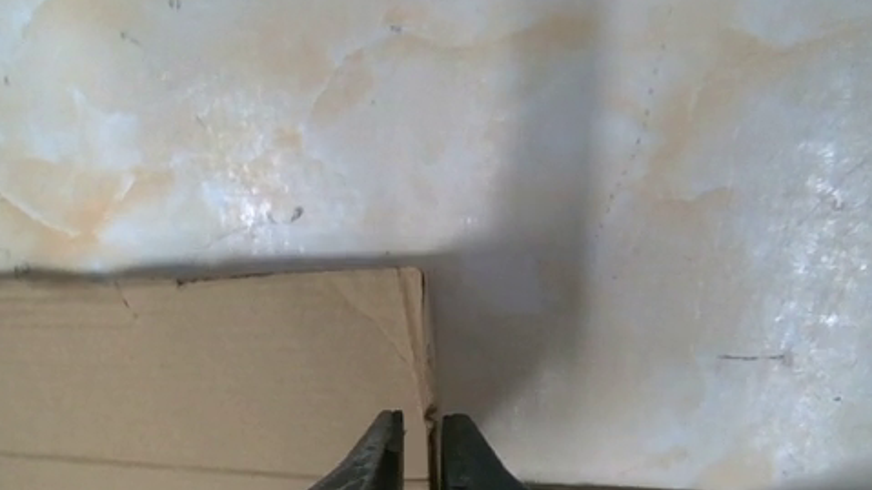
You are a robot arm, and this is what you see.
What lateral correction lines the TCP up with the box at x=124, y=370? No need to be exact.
8 cm to the left
